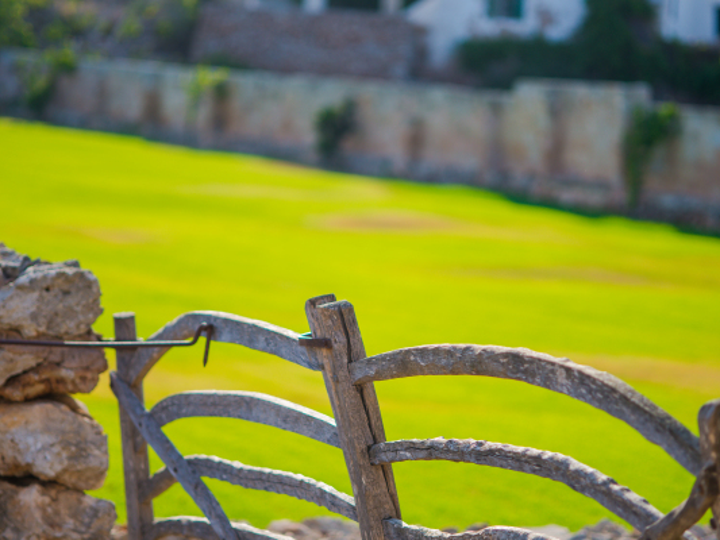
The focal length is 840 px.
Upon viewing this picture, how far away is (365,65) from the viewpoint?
108 feet

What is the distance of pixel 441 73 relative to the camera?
1329 inches

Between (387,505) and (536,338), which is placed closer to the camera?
(387,505)

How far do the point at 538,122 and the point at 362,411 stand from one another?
1812 centimetres

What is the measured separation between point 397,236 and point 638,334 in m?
5.40

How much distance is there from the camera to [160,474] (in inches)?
143

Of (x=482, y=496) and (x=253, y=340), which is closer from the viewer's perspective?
(x=253, y=340)

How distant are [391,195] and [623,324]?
9.58 m

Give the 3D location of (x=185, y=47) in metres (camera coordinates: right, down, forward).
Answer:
(-7.51, -9.58, 36.22)

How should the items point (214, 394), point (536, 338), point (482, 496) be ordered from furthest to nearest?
1. point (536, 338)
2. point (482, 496)
3. point (214, 394)

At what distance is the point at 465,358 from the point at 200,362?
5.03m

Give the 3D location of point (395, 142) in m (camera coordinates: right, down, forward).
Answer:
(0.92, -3.35, 22.01)

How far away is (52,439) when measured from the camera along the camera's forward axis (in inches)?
140

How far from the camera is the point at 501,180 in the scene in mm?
20830

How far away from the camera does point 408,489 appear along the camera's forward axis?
5077mm

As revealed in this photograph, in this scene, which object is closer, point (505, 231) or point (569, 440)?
point (569, 440)

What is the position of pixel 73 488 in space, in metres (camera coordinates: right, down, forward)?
(-1.25, 0.95, 3.67)

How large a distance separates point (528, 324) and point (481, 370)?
21.7 feet

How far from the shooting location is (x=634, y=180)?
716 inches

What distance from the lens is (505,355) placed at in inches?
90.8

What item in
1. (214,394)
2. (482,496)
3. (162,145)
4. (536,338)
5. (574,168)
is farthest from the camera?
(162,145)

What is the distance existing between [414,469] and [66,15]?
3356 centimetres

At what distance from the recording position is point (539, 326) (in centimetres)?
880
